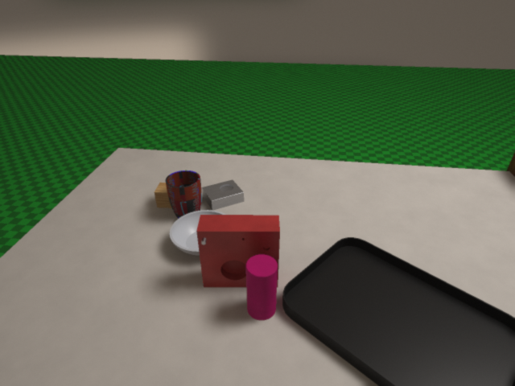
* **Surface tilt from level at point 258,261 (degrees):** 0 degrees
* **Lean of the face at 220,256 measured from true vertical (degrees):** 0 degrees
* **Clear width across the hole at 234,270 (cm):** 4.2 cm
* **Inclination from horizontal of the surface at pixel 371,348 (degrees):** 0 degrees
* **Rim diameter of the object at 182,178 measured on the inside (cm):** 5.9 cm
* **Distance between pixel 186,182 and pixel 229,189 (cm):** 9.5 cm
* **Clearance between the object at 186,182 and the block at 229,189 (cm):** 1.8 cm
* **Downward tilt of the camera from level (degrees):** 33 degrees
